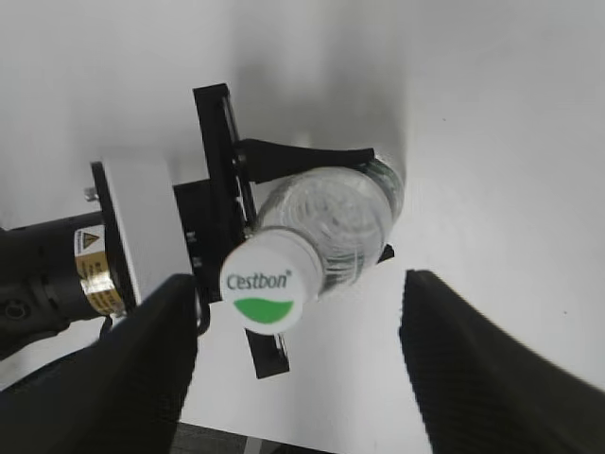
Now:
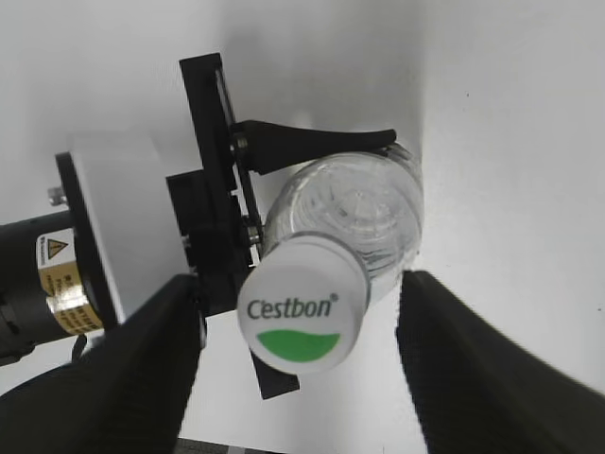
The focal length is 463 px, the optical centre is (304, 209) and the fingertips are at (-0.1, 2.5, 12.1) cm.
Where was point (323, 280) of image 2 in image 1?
[281, 260]
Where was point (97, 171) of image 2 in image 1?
[121, 177]
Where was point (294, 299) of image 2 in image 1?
[260, 274]
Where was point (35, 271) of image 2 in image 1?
[72, 258]
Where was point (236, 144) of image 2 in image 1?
[237, 158]
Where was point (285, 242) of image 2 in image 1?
[259, 233]
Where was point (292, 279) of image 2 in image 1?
[259, 259]
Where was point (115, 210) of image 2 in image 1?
[134, 207]
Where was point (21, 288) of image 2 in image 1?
[61, 272]
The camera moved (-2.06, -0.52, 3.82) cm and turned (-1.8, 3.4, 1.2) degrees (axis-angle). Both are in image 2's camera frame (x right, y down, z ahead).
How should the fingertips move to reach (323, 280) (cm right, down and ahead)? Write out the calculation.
In image 1: (281, 260)
Lens distortion: small
Without the rotation = (281, 260) rotated by (1.8, -3.4, -1.2) degrees = (254, 246)
Parallax in x = 254 - 323 = -69 px
Pixels from centre = 254 - 304 = -50 px
Depth = (focal length * move right - pixels from centre * move ahead) / parallax = (463 * (-2.06) - (-50) * 3.82) / (-69) = (-953.78 - (-191)) / (-69) = -762.78 / (-69) = 11.1 cm
Right of the camera = (x - centre x) * depth / focal length = (323 - 304) * 11.1 / 463 = 0.5 cm
Down from the camera = (y - centre y) * depth / focal length = (280 - 209) * 11.1 / 463 = 1.7 cm
From the fingertips = (right, down, depth) - fingertips = (0.5, 1.7, 11.1) - (-0.1, 2.5, 12.1) = (0.6, -0.8, -1.0) cm
Would the fingertips close on that exact spot? maybe
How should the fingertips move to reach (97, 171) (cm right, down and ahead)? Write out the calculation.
In image 1: (121, 177)
Lens distortion: small
Without the rotation = (121, 177) rotated by (1.8, -3.4, -1.2) degrees = (87, 166)
Parallax in x = 87 - 97 = -10 px
Pixels from centre = 87 - 304 = -217 px
Depth = (focal length * move right - pixels from centre * move ahead) / parallax = (463 * (-2.06) - (-217) * 3.82) / (-10) = (-953.78 - (-828.94)) / (-10) = -124.84 / (-10) = 12.5 cm
Right of the camera = (x - centre x) * depth / focal length = (97 - 304) * 12.5 / 463 = -5.6 cm
Down from the camera = (y - centre y) * depth / focal length = (171 - 209) * 12.5 / 463 = -1.0 cm
From the fingertips = (right, down, depth) - fingertips = (-5.6, -1.0, 12.5) - (-0.1, 2.5, 12.1) = (-5.5, -3.5, 0.4) cm
Would the fingertips close on that exact spot? no
